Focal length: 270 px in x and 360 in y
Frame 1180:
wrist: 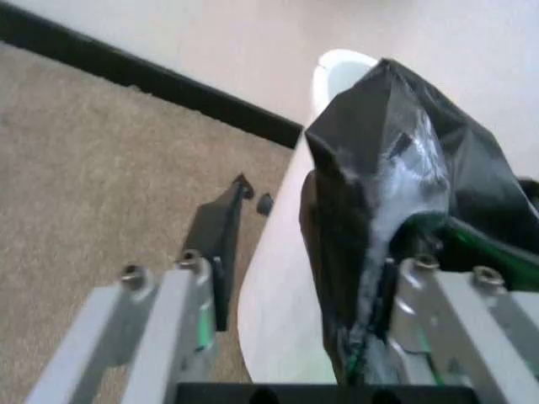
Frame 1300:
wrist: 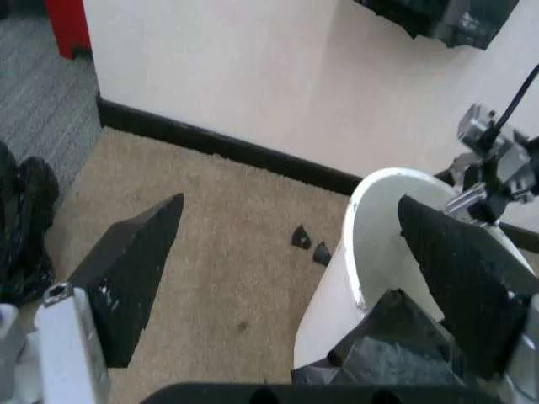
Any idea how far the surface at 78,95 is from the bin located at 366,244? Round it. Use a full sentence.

The actual distance between the surface at 78,95 and the bin located at 366,244 is close to 28 inches.

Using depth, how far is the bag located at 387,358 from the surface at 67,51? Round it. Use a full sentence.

The surface at 67,51 lies at a distance from the bag located at 387,358 of about 34 inches.

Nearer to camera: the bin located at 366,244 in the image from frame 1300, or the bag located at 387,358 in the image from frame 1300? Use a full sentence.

Depth-wise, of the bin located at 366,244 in the image from frame 1300 and the bag located at 387,358 in the image from frame 1300, the nearer is the bag.

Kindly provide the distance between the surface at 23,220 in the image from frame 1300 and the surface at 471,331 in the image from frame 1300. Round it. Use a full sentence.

The surface at 23,220 in the image from frame 1300 and the surface at 471,331 in the image from frame 1300 sit about 19 inches from each other.

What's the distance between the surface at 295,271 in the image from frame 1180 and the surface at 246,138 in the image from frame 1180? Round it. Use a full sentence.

The vector from the surface at 295,271 in the image from frame 1180 to the surface at 246,138 in the image from frame 1180 has a length of 15 inches.

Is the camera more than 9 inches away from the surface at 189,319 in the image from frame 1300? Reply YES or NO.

YES

